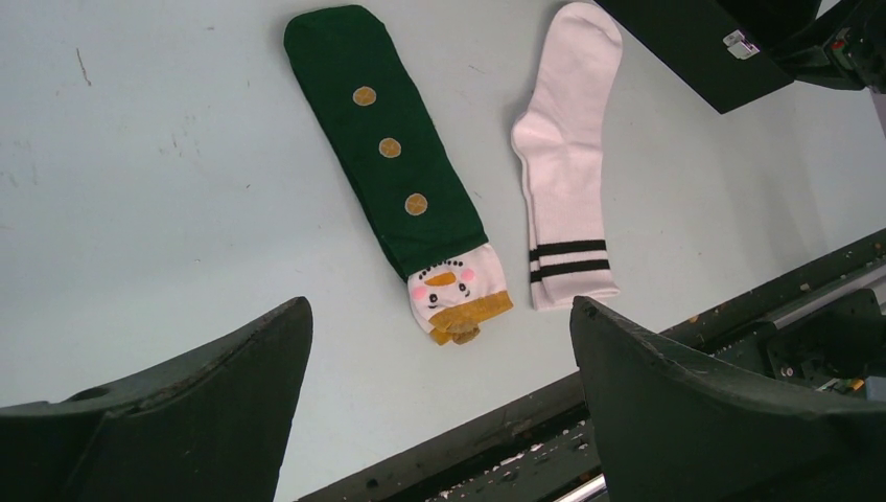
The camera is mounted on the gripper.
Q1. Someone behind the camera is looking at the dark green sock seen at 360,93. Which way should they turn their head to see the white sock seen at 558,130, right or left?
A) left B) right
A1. B

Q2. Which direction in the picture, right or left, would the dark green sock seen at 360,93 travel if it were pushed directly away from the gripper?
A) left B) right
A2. A

